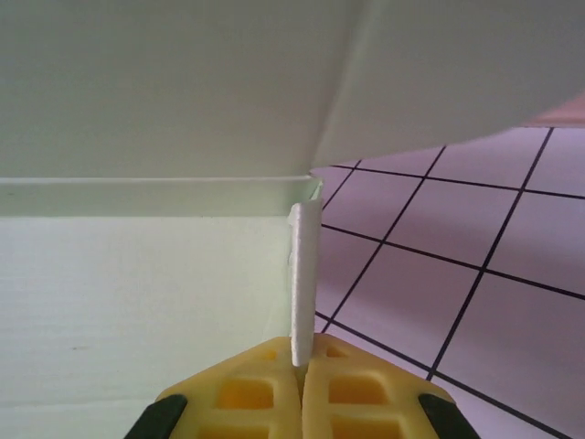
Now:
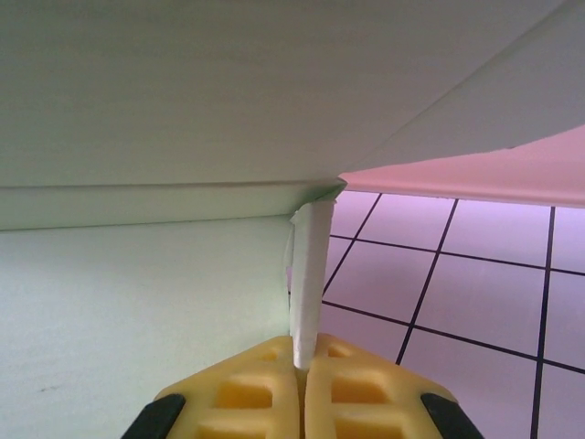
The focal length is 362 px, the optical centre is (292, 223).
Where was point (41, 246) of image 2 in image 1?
[82, 191]
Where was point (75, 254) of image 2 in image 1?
[111, 199]
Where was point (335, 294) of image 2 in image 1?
[400, 236]
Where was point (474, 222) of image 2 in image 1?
[572, 154]
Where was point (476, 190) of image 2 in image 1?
[580, 115]
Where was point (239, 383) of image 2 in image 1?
moved
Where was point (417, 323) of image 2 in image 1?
[489, 267]
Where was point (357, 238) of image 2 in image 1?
[428, 176]
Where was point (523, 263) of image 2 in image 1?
out of view
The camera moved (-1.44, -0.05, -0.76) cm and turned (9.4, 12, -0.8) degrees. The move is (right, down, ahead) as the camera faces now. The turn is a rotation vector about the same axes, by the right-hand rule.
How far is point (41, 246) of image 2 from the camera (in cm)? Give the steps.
Same point in image 1: (82, 191)
Lens distortion: small
With the camera's turn undone = (82, 191) rotated by (-9.4, -12, 0.8) degrees = (-35, 246)
Shift in x = -35 - 41 = -76 px
Pixels from centre = -35 - 292 = -327 px
Depth = (focal length * move right - pixels from centre * move ahead) / shift = (362 * (-1.44) - (-327) * (-0.76)) / (-76) = (-521.28 - 248.52) / (-76) = -769.8 / (-76) = 10.1 cm
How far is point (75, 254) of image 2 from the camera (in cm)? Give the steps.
Same point in image 1: (111, 199)
Lens distortion: small
With the camera's turn undone = (111, 199) rotated by (-9.4, -12, 0.8) degrees = (3, 256)
Shift in x = 3 - 75 = -72 px
Pixels from centre = 3 - 292 = -289 px
Depth = (focal length * move right - pixels from centre * move ahead) / shift = (362 * (-1.44) - (-289) * (-0.76)) / (-72) = (-521.28 - 219.64) / (-72) = -740.92 / (-72) = 10.3 cm
